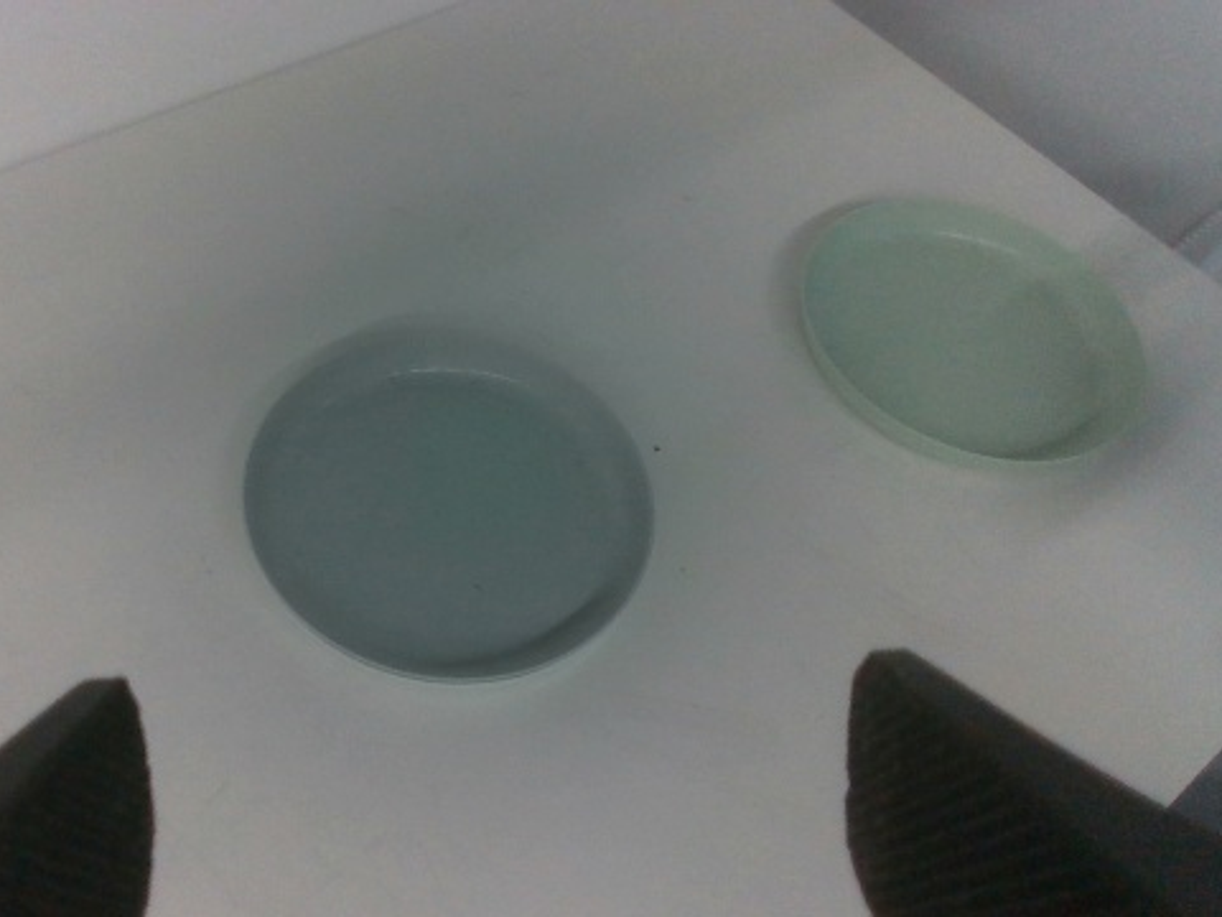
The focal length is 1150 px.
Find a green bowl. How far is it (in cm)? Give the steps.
Pixel: (973, 345)
Opposite edges: (808, 331), (1136, 331)
Span in pixels = 1136 - 808 = 328 px
Actual span ~ 17.8 cm
Distance from the camera = focal length * actual span / span in pixels = 1150 * 17.8 / 328 = 62.4 cm
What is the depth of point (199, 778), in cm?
46.8
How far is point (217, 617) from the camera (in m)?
0.513
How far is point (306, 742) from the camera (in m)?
0.480
